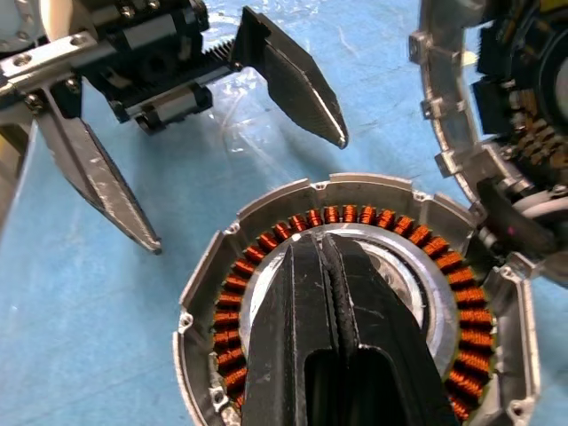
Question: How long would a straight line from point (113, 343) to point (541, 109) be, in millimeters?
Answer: Around 154 mm.

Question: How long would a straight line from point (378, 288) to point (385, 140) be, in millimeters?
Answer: Around 124 mm.

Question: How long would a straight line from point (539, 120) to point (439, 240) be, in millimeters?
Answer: Around 47 mm.

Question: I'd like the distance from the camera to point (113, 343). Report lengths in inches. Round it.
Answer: Around 5 in.

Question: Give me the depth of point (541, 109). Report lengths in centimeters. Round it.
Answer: Around 7 cm.

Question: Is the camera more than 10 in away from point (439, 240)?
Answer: No.

